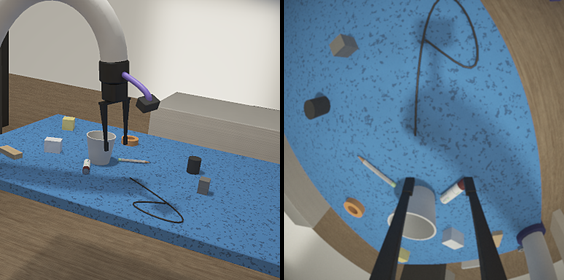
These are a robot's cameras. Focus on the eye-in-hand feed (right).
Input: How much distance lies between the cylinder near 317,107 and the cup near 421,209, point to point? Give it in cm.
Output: 25.1 cm
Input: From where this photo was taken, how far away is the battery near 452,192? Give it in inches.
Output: 9.9 in
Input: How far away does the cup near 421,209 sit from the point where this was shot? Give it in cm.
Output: 21.6 cm
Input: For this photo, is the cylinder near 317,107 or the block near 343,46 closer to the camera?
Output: the block
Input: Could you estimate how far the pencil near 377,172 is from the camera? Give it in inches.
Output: 11.0 in
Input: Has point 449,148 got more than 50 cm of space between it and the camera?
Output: no
